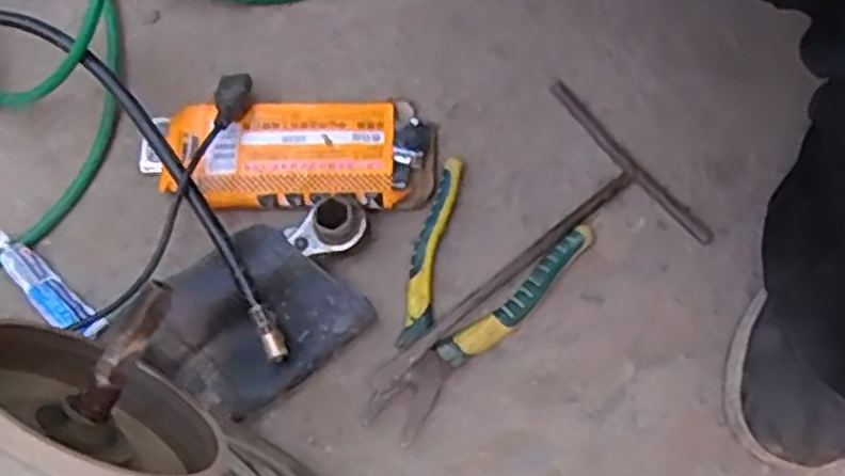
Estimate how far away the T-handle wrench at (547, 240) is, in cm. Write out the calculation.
Edge pixels: (621, 148), (377, 392)
Real span parallel to the image plane ≈ 23.1 cm
Apparent span = sqrt((621 - 377)^2 + (392 - 148)^2) = 345 px
Focal length ≈ 820 px
Distance = focal length * real span / apparent span = 820 * 23.1 / 345 = 54.9 cm
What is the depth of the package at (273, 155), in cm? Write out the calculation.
Edge pixels: (168, 143), (393, 143)
Real span parallel to the image plane ≈ 15.9 cm
Apparent span = 393 - 168 = 225 px
Distance = focal length * real span / apparent span = 820 * 15.9 / 225 = 57.9 cm
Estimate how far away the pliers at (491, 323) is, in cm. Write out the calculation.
Edge pixels: (457, 158), (403, 445)
Real span parallel to the image plane ≈ 19.2 cm
Apparent span = sqrt((457 - 403)^2 + (445 - 158)^2) = 292 px
Distance = focal length * real span / apparent span = 820 * 19.2 / 292 = 53.9 cm
